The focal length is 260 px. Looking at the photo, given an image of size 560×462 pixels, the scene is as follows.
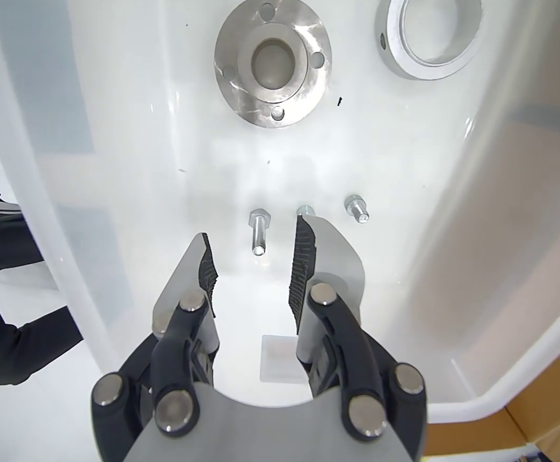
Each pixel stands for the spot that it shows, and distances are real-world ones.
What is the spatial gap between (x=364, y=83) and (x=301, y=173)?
0.059 meters

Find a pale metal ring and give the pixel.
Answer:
[431,31]

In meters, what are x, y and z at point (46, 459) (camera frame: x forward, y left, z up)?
(2.435, 2.608, -2.546)

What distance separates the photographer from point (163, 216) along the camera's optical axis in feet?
0.572

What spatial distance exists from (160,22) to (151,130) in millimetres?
53

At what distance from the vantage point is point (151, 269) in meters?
0.200

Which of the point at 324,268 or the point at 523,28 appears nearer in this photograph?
the point at 324,268

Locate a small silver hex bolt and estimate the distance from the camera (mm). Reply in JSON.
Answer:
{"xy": [259, 232], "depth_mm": 165}

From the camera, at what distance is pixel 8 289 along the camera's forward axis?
3.666ft

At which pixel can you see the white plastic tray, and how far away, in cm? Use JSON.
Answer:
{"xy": [54, 180], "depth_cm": 6.5}

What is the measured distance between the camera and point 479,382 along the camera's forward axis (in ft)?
0.430

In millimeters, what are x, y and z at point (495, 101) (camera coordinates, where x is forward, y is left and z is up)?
(138, -119, 72)

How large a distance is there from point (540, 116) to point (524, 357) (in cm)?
11.5

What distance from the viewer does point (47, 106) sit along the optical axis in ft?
0.445

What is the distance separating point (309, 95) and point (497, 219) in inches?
4.80

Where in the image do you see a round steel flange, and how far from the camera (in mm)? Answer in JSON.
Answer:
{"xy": [273, 71], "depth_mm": 113}

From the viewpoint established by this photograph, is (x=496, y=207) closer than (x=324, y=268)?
No

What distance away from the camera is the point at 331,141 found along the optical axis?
0.494 feet

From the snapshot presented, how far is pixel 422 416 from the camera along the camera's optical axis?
0.060 m

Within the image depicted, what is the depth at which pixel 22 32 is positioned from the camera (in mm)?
117
